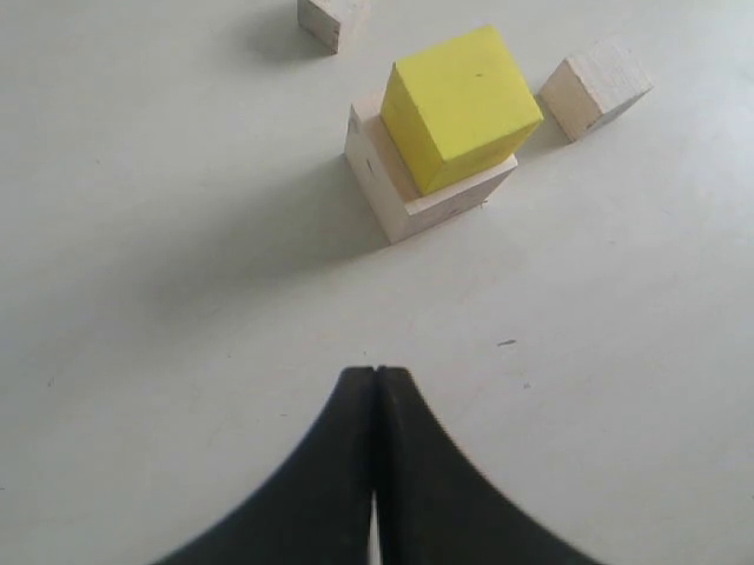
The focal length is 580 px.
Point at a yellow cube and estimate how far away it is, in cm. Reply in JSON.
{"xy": [460, 106], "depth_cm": 30.0}
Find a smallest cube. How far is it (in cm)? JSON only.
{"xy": [597, 82], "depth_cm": 41.5}
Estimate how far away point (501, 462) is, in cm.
39.8
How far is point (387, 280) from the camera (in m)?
0.417
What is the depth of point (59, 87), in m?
0.423
